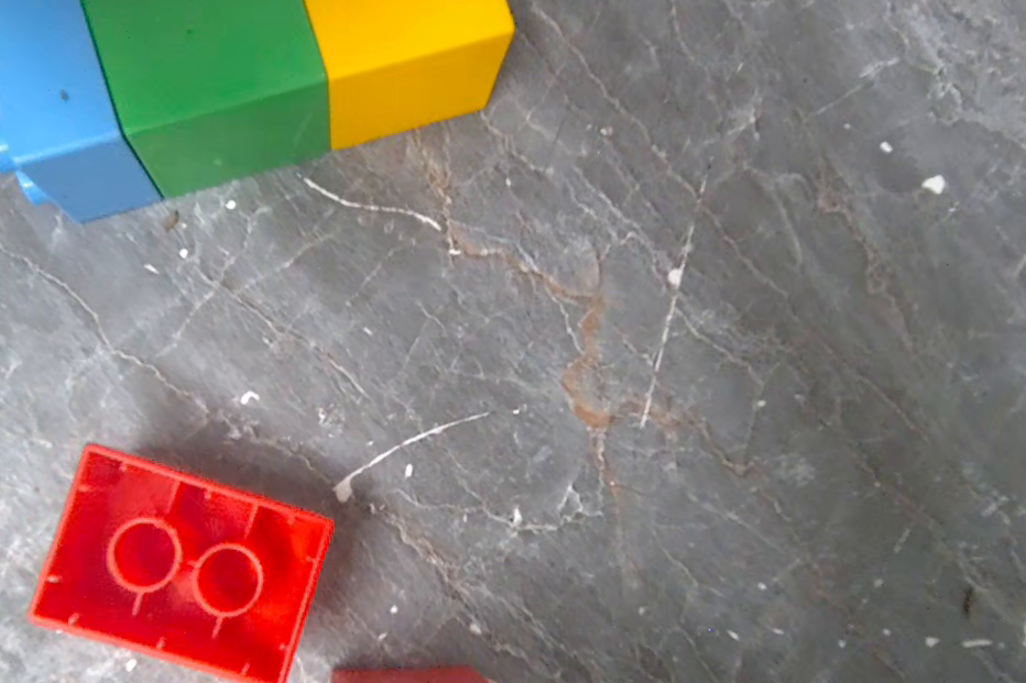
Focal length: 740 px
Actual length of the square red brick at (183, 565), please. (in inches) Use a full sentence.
The physical length of the square red brick at (183, 565) comes to roughly 1.8 inches.
